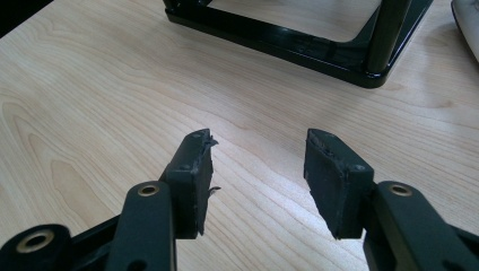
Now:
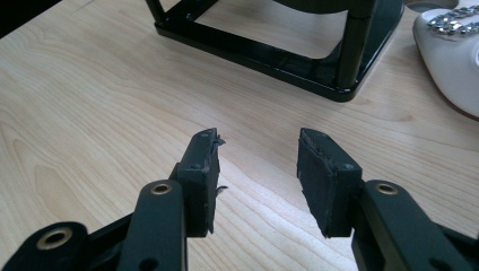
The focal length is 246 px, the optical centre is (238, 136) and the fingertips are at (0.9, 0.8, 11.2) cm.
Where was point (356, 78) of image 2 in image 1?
[388, 62]
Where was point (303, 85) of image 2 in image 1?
[328, 71]
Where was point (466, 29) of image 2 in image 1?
out of view
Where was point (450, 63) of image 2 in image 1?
out of view
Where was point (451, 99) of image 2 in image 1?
out of view
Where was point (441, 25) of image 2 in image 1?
out of view
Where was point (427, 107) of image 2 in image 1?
[469, 92]
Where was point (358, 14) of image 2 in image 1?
out of view
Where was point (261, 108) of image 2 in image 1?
[283, 97]
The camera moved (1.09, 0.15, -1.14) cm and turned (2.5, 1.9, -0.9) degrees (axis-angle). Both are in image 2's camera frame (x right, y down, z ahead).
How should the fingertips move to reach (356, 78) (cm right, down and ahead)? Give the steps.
Same point in image 1: (388, 62)
Lens distortion: small
With the camera's turn undone = (388, 62) rotated by (-2.5, -1.9, 0.9) degrees = (376, 77)
Shift in x = 376 - 356 = 20 px
Pixels from centre = 376 - 238 = 138 px
Depth = (focal length · move right - pixels from centre · move ahead) / shift = (246 · 1.09 - 138 · (-1.14)) / 20 = (268.14 - (-157.32)) / 20 = 425.46 / 20 = 21.3 cm
Right of the camera = (x - centre x) · depth / focal length = (356 - 238) · 21.3 / 246 = 10.2 cm
Down from the camera = (y - centre y) · depth / focal length = (78 - 136) · 21.3 / 246 = -5.0 cm
From the fingertips = (right, down, depth) - fingertips = (10.2, -5.0, 21.3) - (0.9, 0.8, 11.2) = (9.3, -5.8, 10.1) cm
Is that point where the fingertips would close? no
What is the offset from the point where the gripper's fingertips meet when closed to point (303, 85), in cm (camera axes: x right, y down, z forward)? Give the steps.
Same point in image 1: (328, 71)
Lens distortion: small
With the camera's turn undone = (328, 71) rotated by (-2.5, -1.9, 0.9) degrees = (319, 84)
Shift in x = 319 - 303 = 16 px
Pixels from centre = 319 - 238 = 81 px
Depth = (focal length · move right - pixels from centre · move ahead) / shift = (246 · 1.09 - 81 · (-1.14)) / 16 = (268.14 - (-92.34)) / 16 = 360.48 / 16 = 22.5 cm
Right of the camera = (x - centre x) · depth / focal length = (303 - 238) · 22.5 / 246 = 5.9 cm
Down from the camera = (y - centre y) · depth / focal length = (85 - 136) · 22.5 / 246 = -4.7 cm
From the fingertips = (right, down, depth) - fingertips = (5.9, -4.7, 22.5) - (0.9, 0.8, 11.2) = (5.0, -5.5, 11.3) cm
Is that point where the fingertips would close? no
